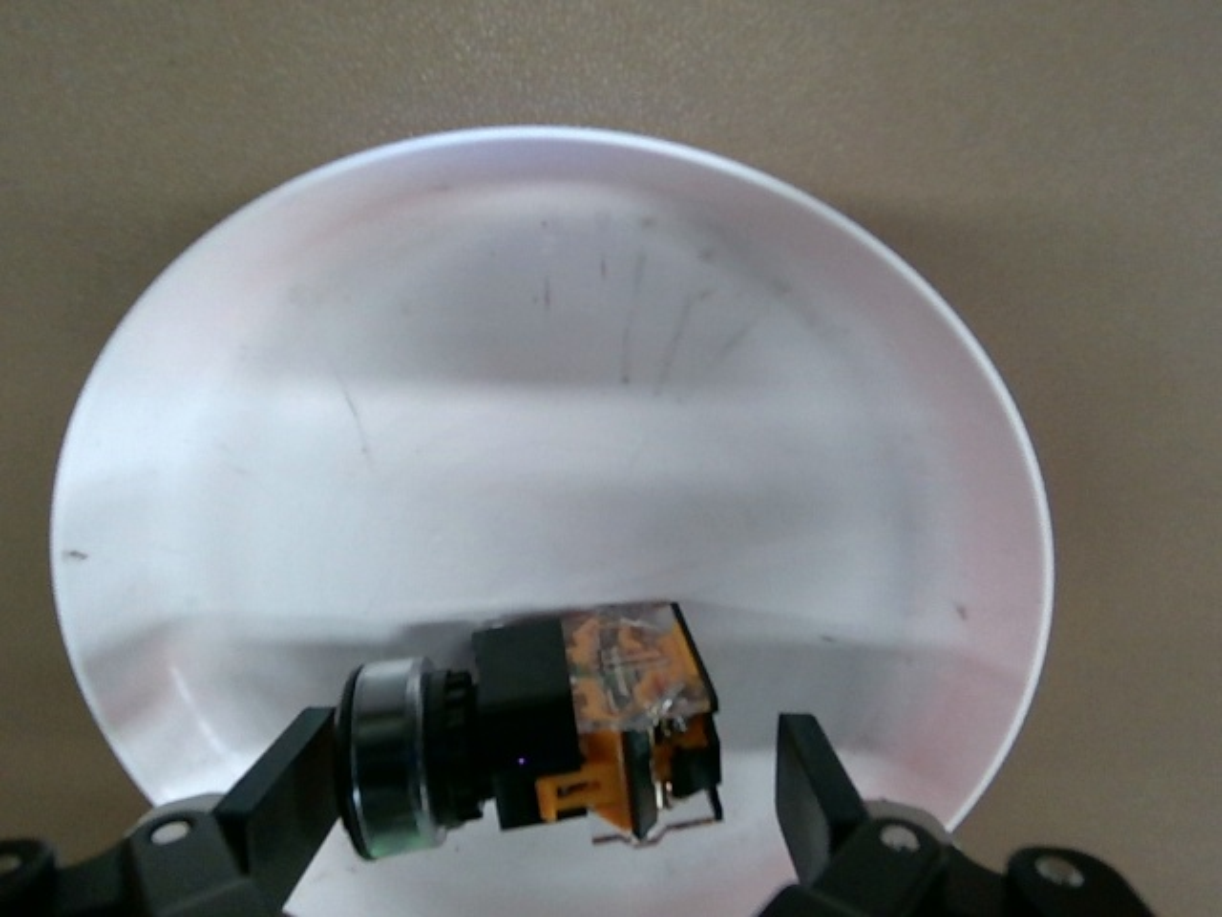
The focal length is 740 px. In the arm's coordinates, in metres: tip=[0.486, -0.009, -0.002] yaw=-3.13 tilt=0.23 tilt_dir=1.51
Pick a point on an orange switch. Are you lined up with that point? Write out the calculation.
Orange switch: at (537, 734)
Where the gripper would land: (567, 727)
Offset right in the picture ≈ -0.003 m
Offset up in the picture ≈ 0.023 m
Picture right, in the arm's axes = (cos(yaw), sin(yaw)) = (cos(-3.13), sin(-3.13)) = (-1.000, -0.012)
Picture up, in the arm's axes = (-sin(yaw), cos(yaw)) = (0.012, -1.000)
Move = offset right * picture right + offset up * picture up = -0.003 * (-1.000, -0.012) + 0.023 * (0.012, -1.000) = (0.003, -0.023) m
New position = tip + move = (0.486, -0.009) + (0.003, -0.023) = (0.489, -0.032) m
Distance to move = sqrt(0.003^2 + (-0.023)^2) = 0.023 m
Lined up (within 0.02 m)? 0.023 >= 0.02, so no
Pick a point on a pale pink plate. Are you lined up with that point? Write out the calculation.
Pale pink plate: at (556, 383)
Where the gripper would land: (567, 727)
Offset right in the picture ≈ 0.001 m
Offset up in the picture ≈ 0.079 m
Picture right, in the arm's axes = (cos(yaw), sin(yaw)) = (cos(-3.13), sin(-3.13)) = (-1.000, -0.012)
Picture up, in the arm's axes = (-sin(yaw), cos(yaw)) = (0.012, -1.000)
Move = offset right * picture right + offset up * picture up = 0.001 * (-1.000, -0.012) + 0.079 * (0.012, -1.000) = (0.000, -0.079) m
New position = tip + move = (0.486, -0.009) + (0.000, -0.079) = (0.486, -0.088) m
Distance to move = sqrt(0.000^2 + (-0.079)^2) = 0.079 m
Lined up (within 0.02 m)? 0.079 >= 0.02, so no
